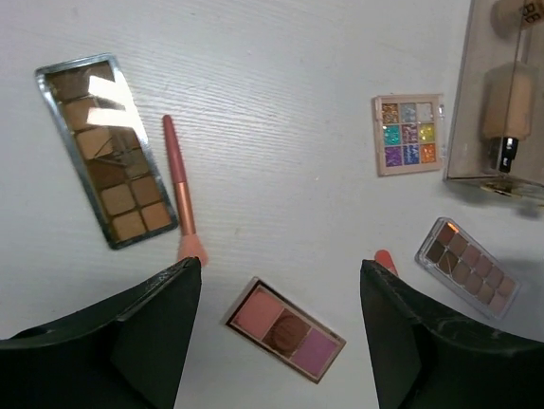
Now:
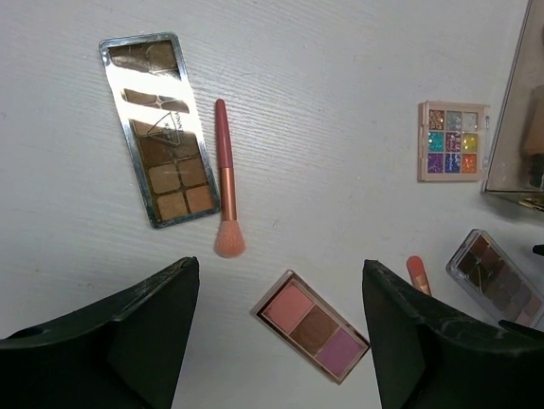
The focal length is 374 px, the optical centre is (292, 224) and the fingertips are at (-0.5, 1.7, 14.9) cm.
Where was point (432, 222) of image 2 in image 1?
[396, 215]
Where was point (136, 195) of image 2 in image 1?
[91, 218]
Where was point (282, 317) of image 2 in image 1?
[253, 324]
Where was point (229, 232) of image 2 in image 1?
[190, 245]
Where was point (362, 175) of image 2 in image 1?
[320, 175]
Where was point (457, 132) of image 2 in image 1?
[412, 123]
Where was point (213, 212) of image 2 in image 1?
[171, 227]
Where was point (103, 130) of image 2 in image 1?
[50, 157]
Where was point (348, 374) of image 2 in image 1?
[325, 373]
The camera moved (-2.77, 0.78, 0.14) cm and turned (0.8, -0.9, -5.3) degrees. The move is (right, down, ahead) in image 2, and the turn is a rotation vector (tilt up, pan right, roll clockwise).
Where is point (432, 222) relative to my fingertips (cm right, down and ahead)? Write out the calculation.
Match in image 1: (396, 215)
Lens distortion: small
Corrected for the turn = (396, 215) rotated by (-0.8, 0.9, 5.3) degrees = (402, 230)
Shift in x = 402 - 432 = -30 px
Pixels from centre = 402 - 292 = 110 px
Depth = (focal length · move right - pixels from centre · move ahead) / shift = (374 · (-2.77) - 110 · 0.14) / (-30) = (-1035.98 - 15.4) / (-30) = -1051.38 / (-30) = 35.0 cm
Right of the camera = (x - centre x) · depth / focal length = (432 - 292) · 35.0 / 374 = 13.1 cm
Down from the camera = (y - centre y) · depth / focal length = (222 - 224) · 35.0 / 374 = -0.2 cm
Offset = (right, down, depth) - fingertips = (13.1, -0.2, 35.0) - (-0.5, 1.7, 14.9) = (13.6, -1.9, 20.1) cm
Between the fingers? no
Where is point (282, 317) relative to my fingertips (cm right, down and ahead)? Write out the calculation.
Match in image 1: (253, 324)
Lens distortion: small
Corrected for the turn = (253, 324) rotated by (-0.8, 0.9, 5.3) degrees = (249, 326)
Shift in x = 249 - 282 = -33 px
Pixels from centre = 249 - 292 = -43 px
Depth = (focal length · move right - pixels from centre · move ahead) / shift = (374 · (-2.77) - (-43) · 0.14) / (-33) = (-1035.98 - (-6.02)) / (-33) = -1029.96 / (-33) = 31.2 cm
Right of the camera = (x - centre x) · depth / focal length = (282 - 292) · 31.2 / 374 = -0.8 cm
Down from the camera = (y - centre y) · depth / focal length = (317 - 224) · 31.2 / 374 = 7.8 cm
Offset = (right, down, depth) - fingertips = (-0.8, 7.8, 31.2) - (-0.5, 1.7, 14.9) = (-0.3, 6.1, 16.3) cm
Between the fingers? no
